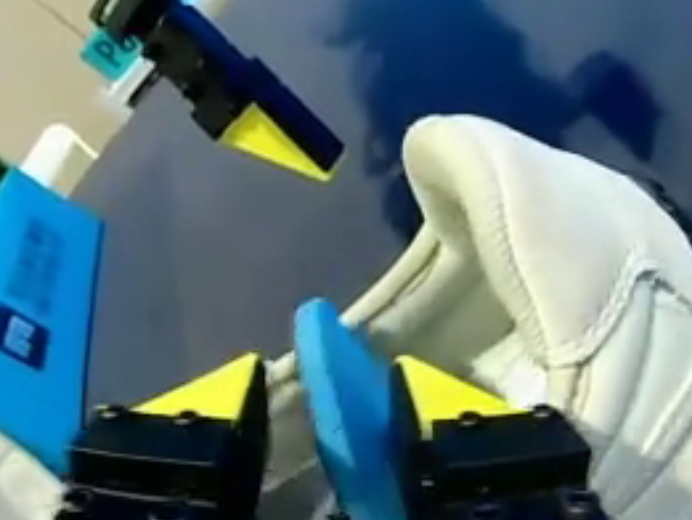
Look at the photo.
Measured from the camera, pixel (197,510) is 7 centimetres away.
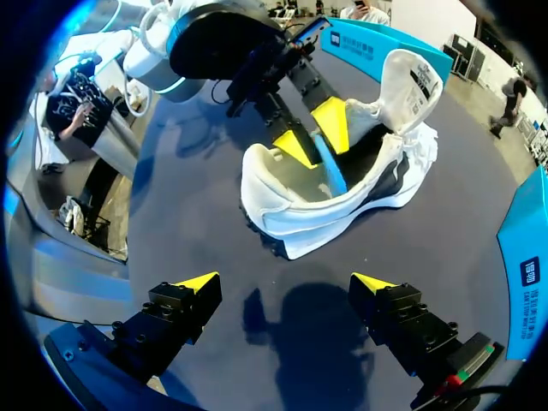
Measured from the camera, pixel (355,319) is 16 centimetres away.
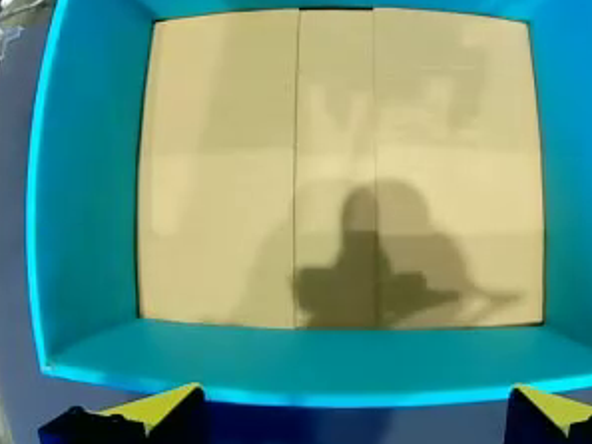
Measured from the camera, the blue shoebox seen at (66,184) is 26 centimetres away.
